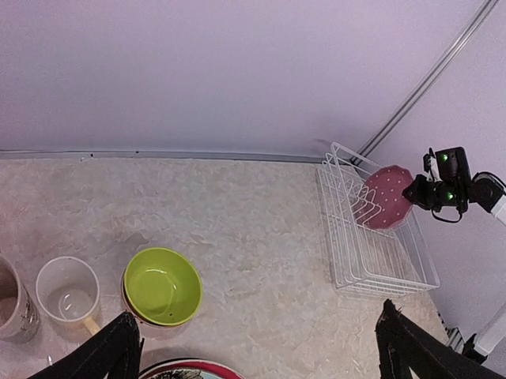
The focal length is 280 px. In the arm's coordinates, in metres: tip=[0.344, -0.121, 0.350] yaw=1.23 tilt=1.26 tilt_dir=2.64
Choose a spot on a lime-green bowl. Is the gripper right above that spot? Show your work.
Lime-green bowl: pixel (164, 291)
Spot straight below the gripper: (150, 376)
Gap right in the image ≈ 0.000 m
Gap up in the image ≈ 0.128 m
Image right, in the arm's axes = (cos(yaw), sin(yaw)) = (cos(1.23), sin(1.23)) = (0.334, 0.942)
Image up, in the arm's axes = (-sin(yaw), cos(yaw)) = (-0.942, 0.334)
Move = gap right * image right + gap up * image up = 0.000 * (0.334, 0.942) + 0.128 * (-0.942, 0.334) = (-0.121, 0.043) m
New position = tip + move = (0.344, -0.121) + (-0.121, 0.043) = (0.223, -0.078) m
Distance to move = sqrt((-0.121)^2 + 0.043^2) = 0.128 m
Lined up (within 0.02 m)? 0.128 >= 0.02, so no
